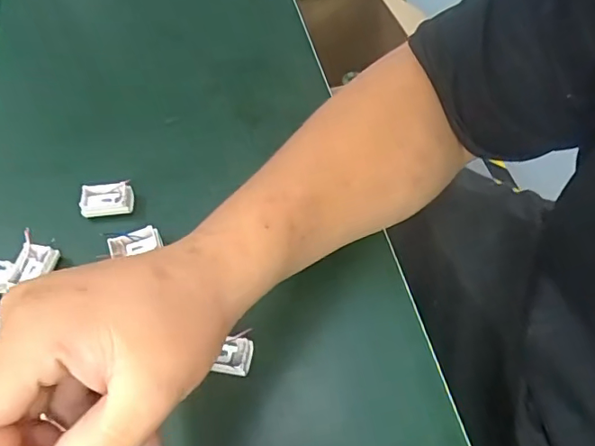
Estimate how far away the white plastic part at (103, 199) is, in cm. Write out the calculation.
Edges: (79, 203), (134, 197)
Actual size ~ 4.1 cm
Apparent size = sqrt((134 - 79)**2 + (203 - 197)**2) = 55 px
Focal length ~ 500 px
Distance = focal length * actual size / apparent size = 500 * 4.1 / 55 = 37.3 cm
